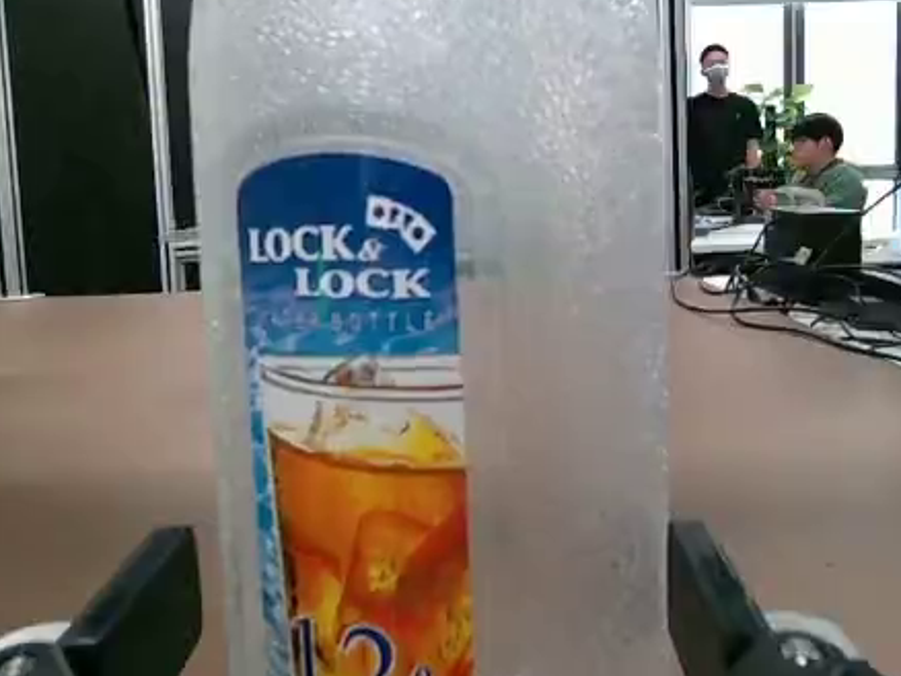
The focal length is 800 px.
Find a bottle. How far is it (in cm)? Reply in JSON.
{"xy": [428, 89], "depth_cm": 11.6}
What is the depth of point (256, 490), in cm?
13.0
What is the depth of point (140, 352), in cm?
82.8
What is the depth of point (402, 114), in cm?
11.6
